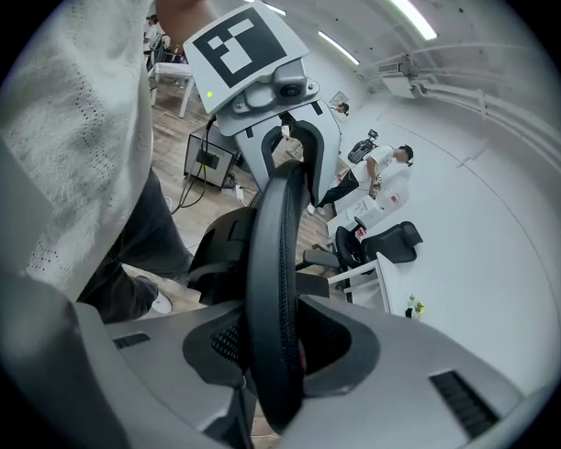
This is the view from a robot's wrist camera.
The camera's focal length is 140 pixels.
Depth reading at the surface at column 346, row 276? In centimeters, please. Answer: Depth: 140 centimeters.
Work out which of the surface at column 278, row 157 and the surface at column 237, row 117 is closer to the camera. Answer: Pretty sure it's the surface at column 237, row 117.
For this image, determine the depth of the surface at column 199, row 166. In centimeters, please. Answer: Its depth is about 131 centimeters.
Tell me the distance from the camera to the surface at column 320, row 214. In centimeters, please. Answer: The surface at column 320, row 214 sits about 271 centimeters away.
